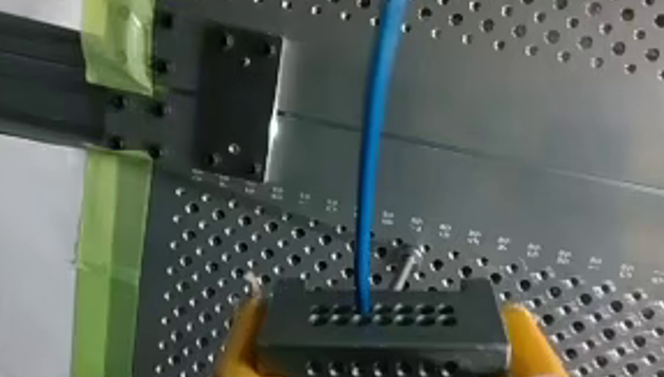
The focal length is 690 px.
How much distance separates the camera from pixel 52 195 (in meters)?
0.536

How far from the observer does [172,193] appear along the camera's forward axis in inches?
20.09

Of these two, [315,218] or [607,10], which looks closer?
[607,10]

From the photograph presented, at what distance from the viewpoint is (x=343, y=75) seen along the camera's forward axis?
0.466 metres

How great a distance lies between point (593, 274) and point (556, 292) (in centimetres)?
2.7

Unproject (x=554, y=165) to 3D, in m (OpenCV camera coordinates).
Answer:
(0.143, -0.015, 0.442)

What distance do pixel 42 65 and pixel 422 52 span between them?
0.910 ft

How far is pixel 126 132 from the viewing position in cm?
51.0

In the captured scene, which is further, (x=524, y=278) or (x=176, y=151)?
(x=176, y=151)

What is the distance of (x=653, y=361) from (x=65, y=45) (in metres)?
0.461

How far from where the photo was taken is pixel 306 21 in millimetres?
465

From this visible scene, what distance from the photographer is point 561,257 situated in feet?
1.480

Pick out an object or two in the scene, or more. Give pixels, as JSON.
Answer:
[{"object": "dark connector", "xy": [385, 322]}, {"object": "blue cable", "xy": [373, 137]}]

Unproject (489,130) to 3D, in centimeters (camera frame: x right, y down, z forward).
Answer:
(10.2, -3.8, 44.9)

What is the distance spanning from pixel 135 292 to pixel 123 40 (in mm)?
184

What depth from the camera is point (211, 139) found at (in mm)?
491

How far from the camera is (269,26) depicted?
1.543 feet
